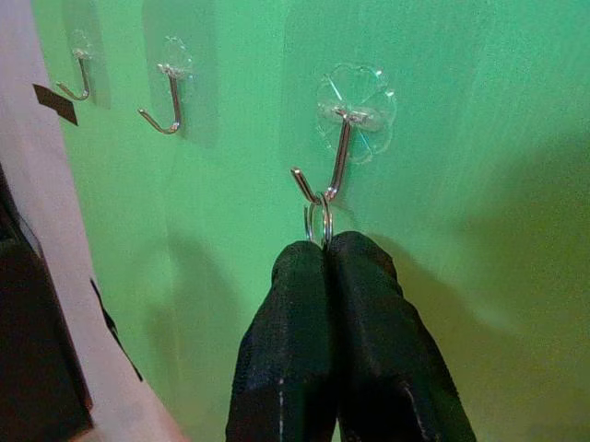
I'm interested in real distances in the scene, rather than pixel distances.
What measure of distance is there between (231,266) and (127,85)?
10.3 centimetres

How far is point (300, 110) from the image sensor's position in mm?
111

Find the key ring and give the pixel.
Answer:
(318, 222)

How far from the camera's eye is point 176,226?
0.195m

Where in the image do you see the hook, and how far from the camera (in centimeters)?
[339,160], 10.5 centimeters

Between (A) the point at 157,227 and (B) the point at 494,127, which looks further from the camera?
(A) the point at 157,227

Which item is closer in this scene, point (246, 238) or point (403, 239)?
point (403, 239)

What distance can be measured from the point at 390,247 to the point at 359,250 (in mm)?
16

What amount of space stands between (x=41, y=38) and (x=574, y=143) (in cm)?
30.4

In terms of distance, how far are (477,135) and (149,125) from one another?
0.150 m

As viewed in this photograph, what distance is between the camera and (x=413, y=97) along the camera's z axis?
0.287 ft

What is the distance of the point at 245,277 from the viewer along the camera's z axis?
0.162m

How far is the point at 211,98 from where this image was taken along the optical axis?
139 mm

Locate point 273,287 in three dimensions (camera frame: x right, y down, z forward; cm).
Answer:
(-0.5, 1.5, 8.0)

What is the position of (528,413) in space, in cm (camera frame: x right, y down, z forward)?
(5.8, 4.9, 9.2)

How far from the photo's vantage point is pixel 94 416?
80.3cm

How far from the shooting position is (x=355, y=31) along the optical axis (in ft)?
0.305

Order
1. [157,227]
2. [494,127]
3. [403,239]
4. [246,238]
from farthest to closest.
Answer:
[157,227]
[246,238]
[403,239]
[494,127]

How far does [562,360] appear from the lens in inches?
3.28
